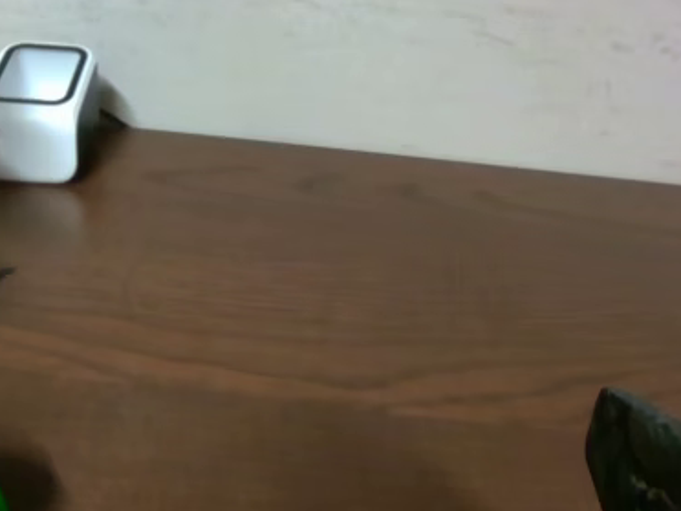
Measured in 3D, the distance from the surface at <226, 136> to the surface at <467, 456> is 0.408 meters.
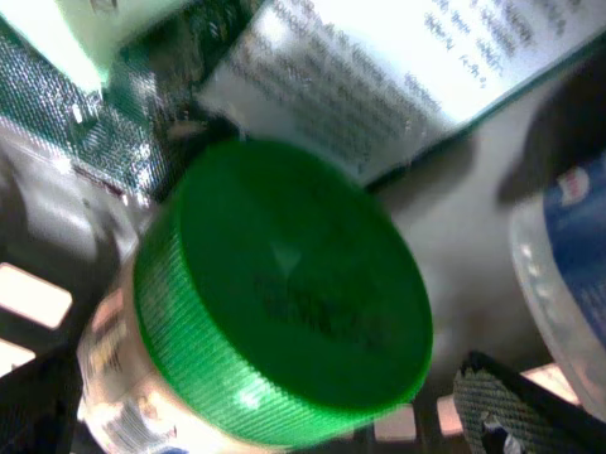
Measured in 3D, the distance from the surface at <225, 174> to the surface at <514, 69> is 0.063 meters.
